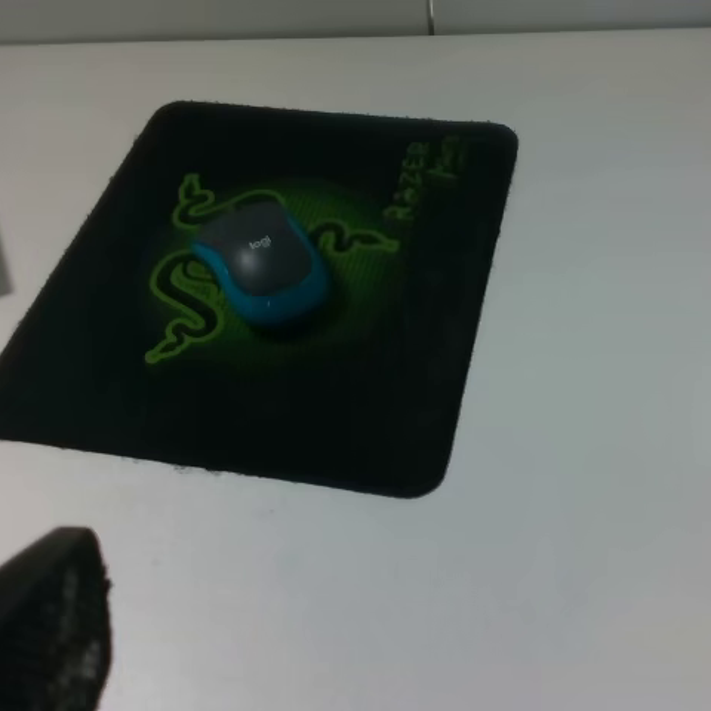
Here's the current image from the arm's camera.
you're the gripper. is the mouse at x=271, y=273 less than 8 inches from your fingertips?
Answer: no
